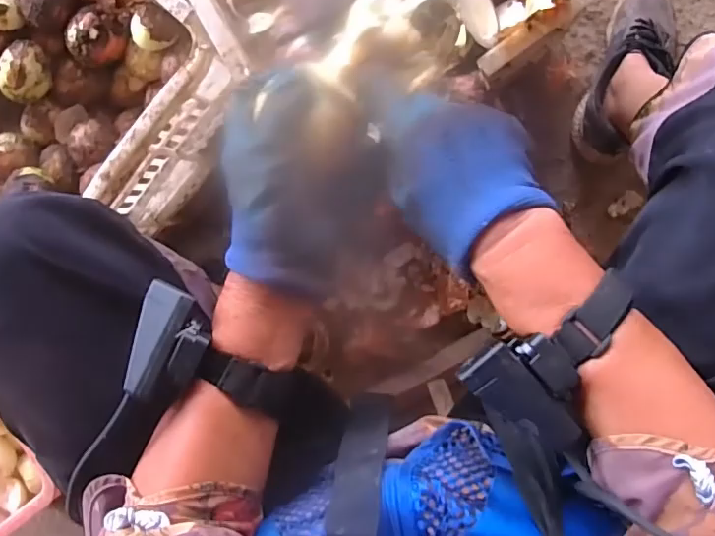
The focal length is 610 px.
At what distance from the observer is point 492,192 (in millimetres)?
342

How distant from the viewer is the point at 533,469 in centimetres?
34.1

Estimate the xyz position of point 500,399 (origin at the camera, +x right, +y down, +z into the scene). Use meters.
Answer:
(0.074, 0.069, 0.303)

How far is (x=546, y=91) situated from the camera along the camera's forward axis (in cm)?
70.0

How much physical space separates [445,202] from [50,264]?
0.235 meters

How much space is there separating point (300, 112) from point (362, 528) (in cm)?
24.1

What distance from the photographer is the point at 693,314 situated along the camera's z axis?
31.7 centimetres

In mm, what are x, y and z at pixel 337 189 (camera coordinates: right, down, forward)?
(-12, -48, 366)

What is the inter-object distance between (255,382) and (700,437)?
0.253 m

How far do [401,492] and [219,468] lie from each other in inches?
4.28

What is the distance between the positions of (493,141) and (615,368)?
0.145m

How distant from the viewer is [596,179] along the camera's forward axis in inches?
27.50

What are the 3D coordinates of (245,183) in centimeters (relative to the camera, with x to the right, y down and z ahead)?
(-6.6, -5.0, 35.3)

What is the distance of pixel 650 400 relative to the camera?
0.934 feet

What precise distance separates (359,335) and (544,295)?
0.445 meters

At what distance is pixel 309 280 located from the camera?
37.0cm

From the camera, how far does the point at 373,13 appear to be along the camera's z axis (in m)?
0.457

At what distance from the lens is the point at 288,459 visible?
0.451m
